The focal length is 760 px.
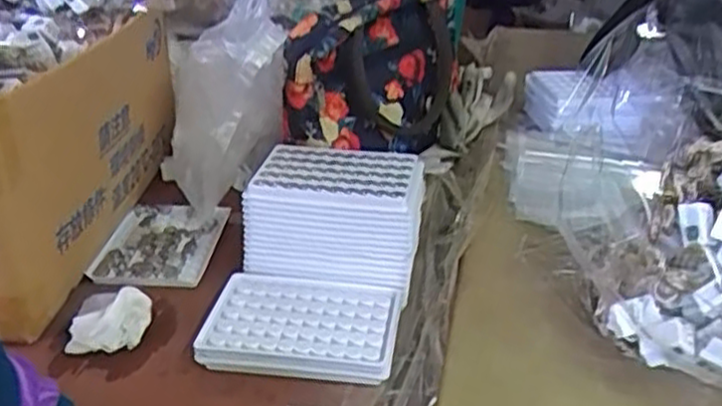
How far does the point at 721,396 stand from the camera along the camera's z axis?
43.5 centimetres

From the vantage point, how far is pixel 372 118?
703 millimetres

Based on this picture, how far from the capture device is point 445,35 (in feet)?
2.667

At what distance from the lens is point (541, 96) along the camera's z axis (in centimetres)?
79.2

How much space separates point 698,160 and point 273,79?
0.360 metres

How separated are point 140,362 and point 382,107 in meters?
0.329

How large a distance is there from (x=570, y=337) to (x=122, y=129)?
0.398 metres

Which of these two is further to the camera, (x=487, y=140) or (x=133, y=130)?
(x=487, y=140)

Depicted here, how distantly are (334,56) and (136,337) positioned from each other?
304 millimetres

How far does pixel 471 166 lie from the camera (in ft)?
2.425

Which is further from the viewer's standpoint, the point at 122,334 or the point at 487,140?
the point at 487,140

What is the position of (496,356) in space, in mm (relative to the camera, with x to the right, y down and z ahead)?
(82, 93, 463)

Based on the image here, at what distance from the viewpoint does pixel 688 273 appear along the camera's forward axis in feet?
1.417

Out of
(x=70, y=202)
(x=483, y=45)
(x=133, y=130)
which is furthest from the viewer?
(x=483, y=45)

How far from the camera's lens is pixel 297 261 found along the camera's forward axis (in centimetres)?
57.0

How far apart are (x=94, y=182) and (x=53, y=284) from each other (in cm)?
9.3

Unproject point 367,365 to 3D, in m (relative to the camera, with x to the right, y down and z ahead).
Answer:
(0.004, 0.104, 0.488)

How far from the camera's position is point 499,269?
1.821 ft

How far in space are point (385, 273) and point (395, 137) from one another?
18.2 cm

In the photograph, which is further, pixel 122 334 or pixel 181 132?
pixel 181 132

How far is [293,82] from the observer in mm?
644

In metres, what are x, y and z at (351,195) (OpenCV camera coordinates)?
(-0.007, -0.006, 0.571)

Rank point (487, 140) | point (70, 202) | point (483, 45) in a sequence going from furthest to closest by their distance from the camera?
point (483, 45) → point (487, 140) → point (70, 202)
